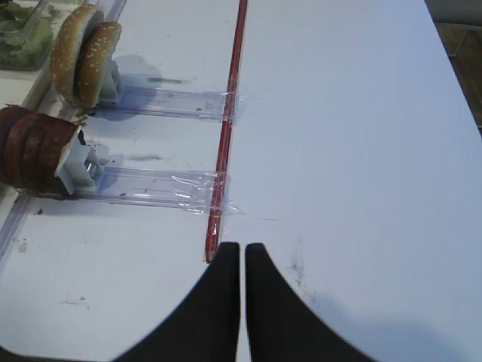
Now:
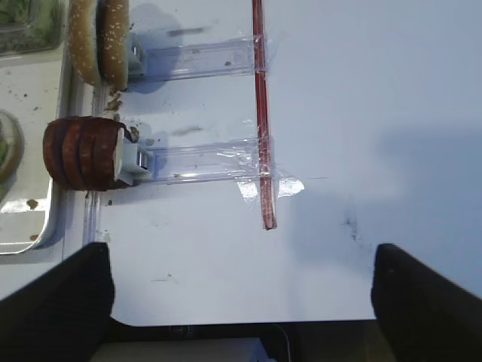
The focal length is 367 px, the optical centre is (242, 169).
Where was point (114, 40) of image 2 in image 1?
[98, 51]
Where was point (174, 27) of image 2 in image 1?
[155, 75]
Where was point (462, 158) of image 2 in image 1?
[408, 221]
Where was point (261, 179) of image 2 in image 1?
[211, 211]
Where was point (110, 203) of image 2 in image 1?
[40, 212]
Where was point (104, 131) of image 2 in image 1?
[60, 127]
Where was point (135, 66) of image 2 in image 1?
[109, 94]
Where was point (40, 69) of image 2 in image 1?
[14, 84]
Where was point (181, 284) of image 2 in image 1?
[95, 311]
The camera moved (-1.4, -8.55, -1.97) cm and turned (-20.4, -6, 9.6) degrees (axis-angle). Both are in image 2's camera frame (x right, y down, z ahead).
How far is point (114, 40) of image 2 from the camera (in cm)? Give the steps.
In image 1: (98, 51)
Lens distortion: small
Corrected for the turn = (98, 51) rotated by (20.4, 6, -9.6) degrees = (87, -81)
Parallax in y = -81 - 40 = -121 px
Pixels from centre = -81 - 169 = -250 px
Depth = (focal length · move down - pixels from centre · move ahead) / parallax = (367 · (-8.55) - (-250) · (-1.97)) / (-121) = (-3137.85 - 492.5) / (-121) = -3630.35 / (-121) = 30.0 cm
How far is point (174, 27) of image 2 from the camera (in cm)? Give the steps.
In image 1: (155, 75)
Lens distortion: small
Corrected for the turn = (155, 75) rotated by (20.4, 6, -9.6) degrees = (156, -64)
Parallax in y = -64 - 27 = -91 px
Pixels from centre = -64 - 169 = -233 px
Depth = (focal length · move down - pixels from centre · move ahead) / parallax = (367 · (-8.55) - (-233) · (-1.97)) / (-91) = (-3137.85 - 459.01) / (-91) = -3596.86 / (-91) = 39.5 cm
